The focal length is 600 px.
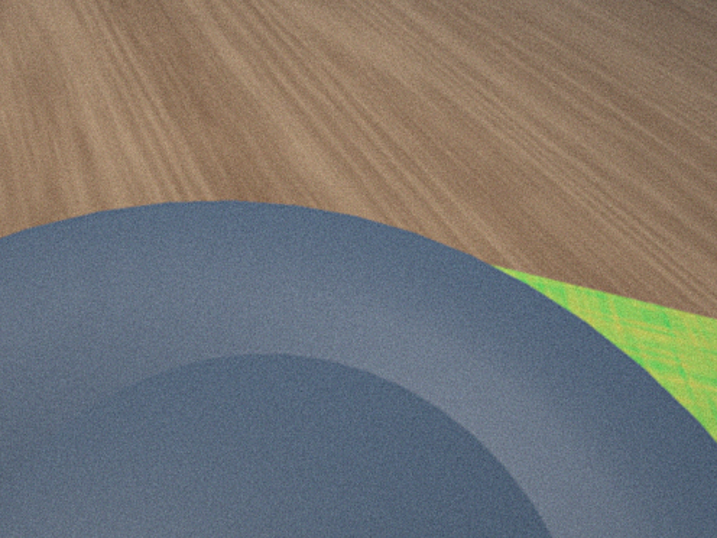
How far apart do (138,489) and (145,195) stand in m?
0.122

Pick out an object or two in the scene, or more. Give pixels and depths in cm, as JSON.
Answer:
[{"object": "plate", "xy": [286, 436], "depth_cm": 15.7}]

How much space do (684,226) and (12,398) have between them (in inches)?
11.67

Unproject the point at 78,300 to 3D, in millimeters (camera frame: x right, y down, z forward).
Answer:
(-77, 9, 163)

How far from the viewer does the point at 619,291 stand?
0.248m

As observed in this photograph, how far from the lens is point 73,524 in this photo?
12.8cm

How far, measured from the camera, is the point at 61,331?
157 millimetres

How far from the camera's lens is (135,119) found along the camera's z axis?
0.868 feet

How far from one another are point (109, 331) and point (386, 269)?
0.285 ft

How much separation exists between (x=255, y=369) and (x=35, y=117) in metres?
0.159

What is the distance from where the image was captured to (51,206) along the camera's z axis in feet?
0.689

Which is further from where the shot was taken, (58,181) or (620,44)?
(620,44)

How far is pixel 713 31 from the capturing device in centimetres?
63.3

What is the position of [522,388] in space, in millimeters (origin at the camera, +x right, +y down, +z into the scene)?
(49, 35, 180)

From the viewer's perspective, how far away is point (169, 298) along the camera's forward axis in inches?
6.88

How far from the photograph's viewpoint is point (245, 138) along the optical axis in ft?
0.896

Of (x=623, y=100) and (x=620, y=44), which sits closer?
(x=623, y=100)
